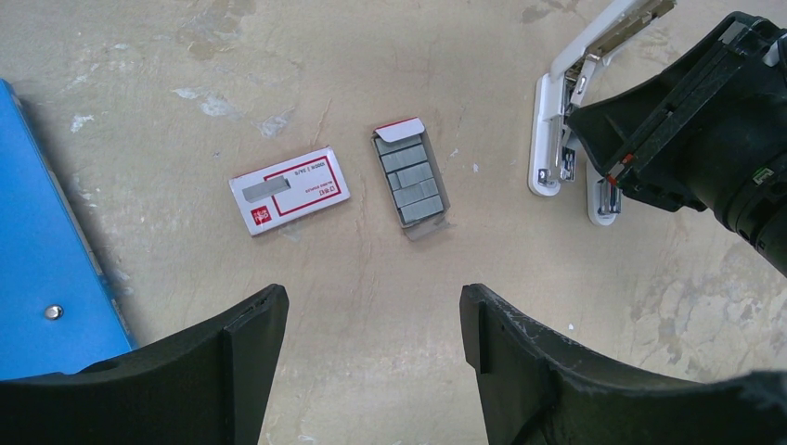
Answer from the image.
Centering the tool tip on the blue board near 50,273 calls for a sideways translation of 17.2 cm to the left.
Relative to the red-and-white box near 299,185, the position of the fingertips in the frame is lower.
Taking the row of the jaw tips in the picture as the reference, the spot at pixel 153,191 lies above it.
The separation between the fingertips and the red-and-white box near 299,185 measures 13.1 cm.
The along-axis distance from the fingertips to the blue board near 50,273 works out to 3.8 cm.
